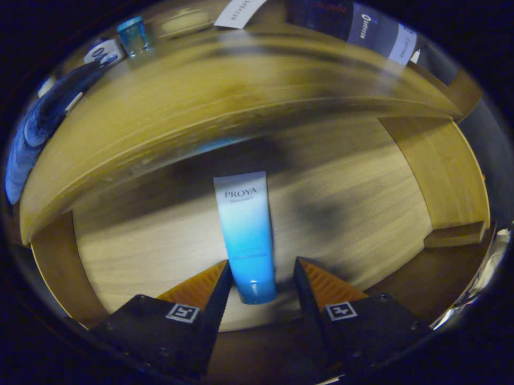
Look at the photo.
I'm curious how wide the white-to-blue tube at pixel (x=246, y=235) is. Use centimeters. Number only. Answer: 4
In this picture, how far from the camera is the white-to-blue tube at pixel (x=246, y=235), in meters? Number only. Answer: 0.14
